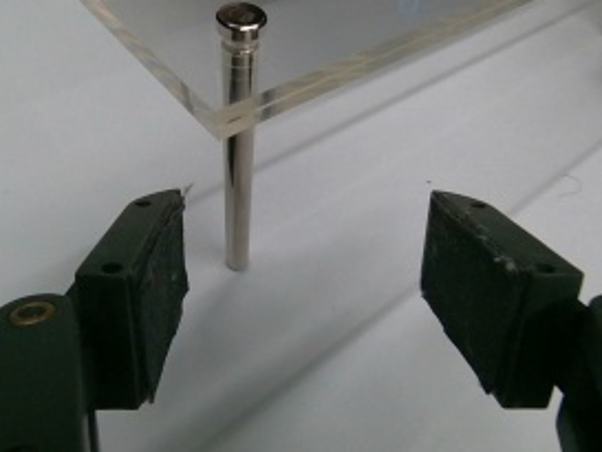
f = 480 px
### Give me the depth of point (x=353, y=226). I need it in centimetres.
14.3 centimetres

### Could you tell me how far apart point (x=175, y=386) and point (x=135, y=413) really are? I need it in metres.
0.010 metres

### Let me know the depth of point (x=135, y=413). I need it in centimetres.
10.4 centimetres

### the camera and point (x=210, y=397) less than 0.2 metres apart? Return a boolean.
true

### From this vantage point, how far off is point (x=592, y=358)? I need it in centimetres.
6.8 centimetres

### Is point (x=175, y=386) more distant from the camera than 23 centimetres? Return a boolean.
false

